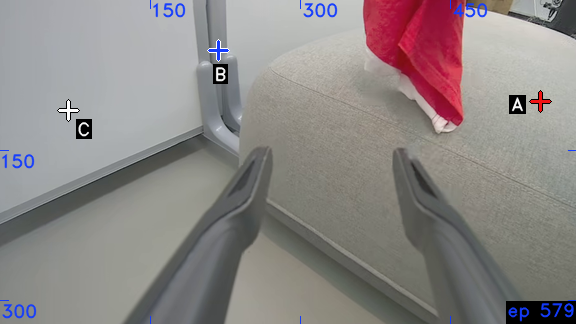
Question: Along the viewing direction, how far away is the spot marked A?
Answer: 14.5 in.

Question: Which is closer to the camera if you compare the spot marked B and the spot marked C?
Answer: The spot marked C.

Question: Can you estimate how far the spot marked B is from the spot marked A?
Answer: 24.5 in.

